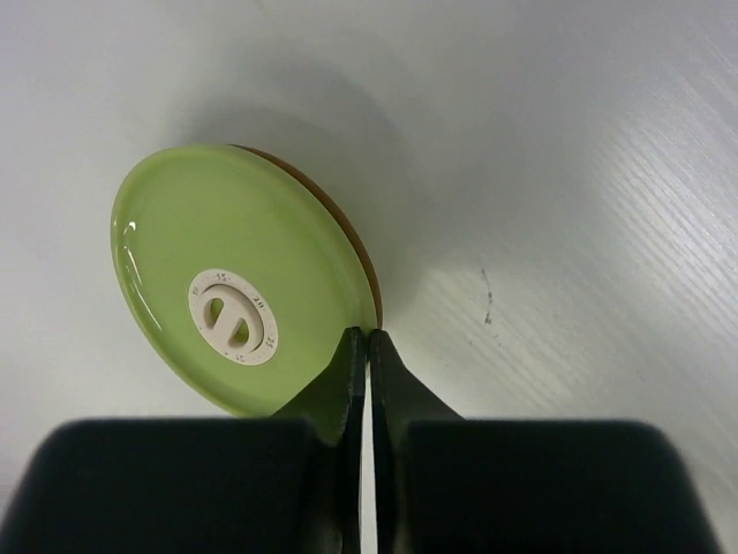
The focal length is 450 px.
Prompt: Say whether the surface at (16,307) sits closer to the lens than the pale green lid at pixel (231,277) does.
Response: no

